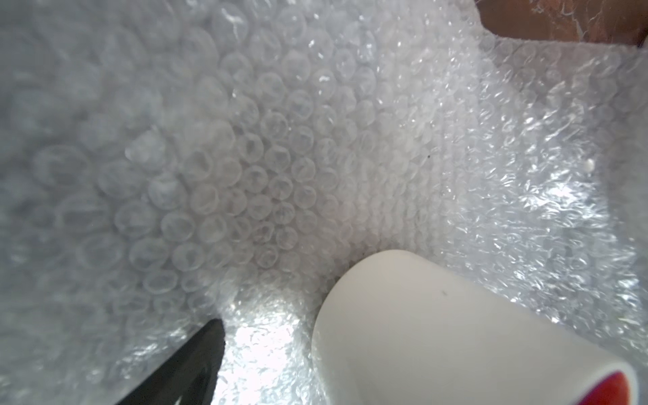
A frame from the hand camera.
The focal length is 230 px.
**I'd like the distance from the camera to the surface at [163, 77].
[A] 312 mm [B] 75 mm [C] 152 mm [D] 637 mm**
[B]

**Please determine whether the surface at [327, 188] is closer to the camera than the surface at [219, 124].
[A] No [B] Yes**
[A]

**Along the viewing direction, how far away is the surface at [132, 20]?
[A] 43 mm [B] 16 mm [C] 26 mm [D] 69 mm**
[D]

**Tell me which of the surface at [132, 141] and the surface at [274, 305] sits nearer to the lens.
[A] the surface at [132, 141] [B] the surface at [274, 305]**
[A]

